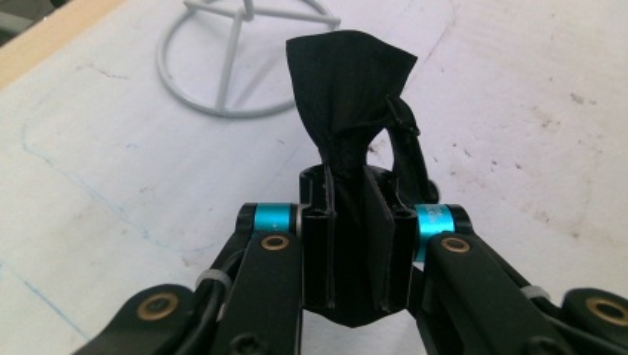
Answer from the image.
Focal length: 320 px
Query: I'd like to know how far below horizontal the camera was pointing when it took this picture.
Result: 64°
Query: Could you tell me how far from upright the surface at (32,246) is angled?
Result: 90°
